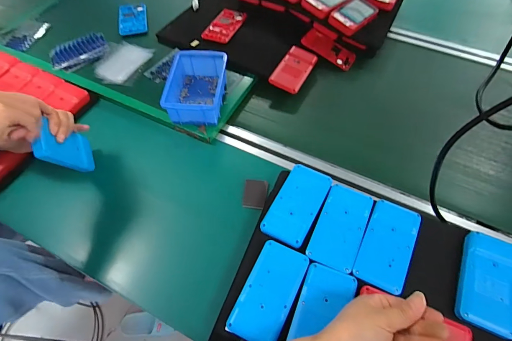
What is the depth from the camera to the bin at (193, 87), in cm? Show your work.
Edge pixels: (194, 50), (194, 125)
True size across the view ≈ 13.9 cm
Apparent size = 125 − 50 = 75 px
Focal length ≈ 300 px
Distance = focal length × true size ÷ apparent size = 300 × 13.9 ÷ 75 = 55.6 cm
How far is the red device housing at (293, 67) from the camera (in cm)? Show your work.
Edge pixels: (305, 50), (280, 89)
True size across the view ≈ 9.6 cm
Apparent size = √((305 − 280)² + (89 − 50)²) = 46 px
Distance = focal length × true size ÷ apparent size = 300 × 9.6 ÷ 46 = 62.6 cm
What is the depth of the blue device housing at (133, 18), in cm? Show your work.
Edge pixels: (132, 4), (132, 36)
True size across the view ≈ 7.6 cm
Apparent size = 36 − 4 = 32 px
Distance = focal length × true size ÷ apparent size = 300 × 7.6 ÷ 32 = 71.2 cm
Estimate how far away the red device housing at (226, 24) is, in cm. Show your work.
Edge pixels: (201, 37), (246, 15)
True size across the view ≈ 11.4 cm
Apparent size = √((246 − 201)² + (37 − 15)²) = 50 px
Distance = focal length × true size ÷ apparent size = 300 × 11.4 ÷ 50 = 68.4 cm
